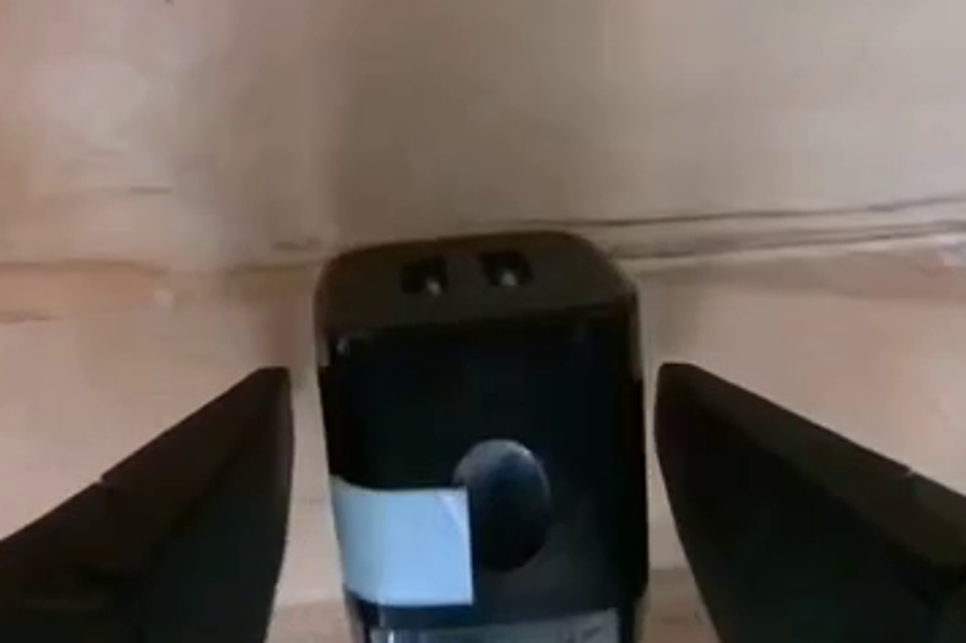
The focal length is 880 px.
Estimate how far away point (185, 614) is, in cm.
6.7
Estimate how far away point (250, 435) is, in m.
0.09
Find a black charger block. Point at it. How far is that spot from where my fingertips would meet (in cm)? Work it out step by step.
Where the fingertips would meet: at (498, 401), depth ≈ 10.9 cm
Black charger block: at (478, 449), depth ≈ 8.5 cm
Forward = object depth − fingertip depth = 8.5 − 10.9 = -2.4 cm
Right of the fingertips ≈ -0.4 cm
Down from the fingertips ≈ 0.1 cm
Straight-line distance = √(forward² + right² + down²) = √((-2.4)² + (-0.4)² + 0.1²) = 2.4 cm
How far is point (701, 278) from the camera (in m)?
0.12
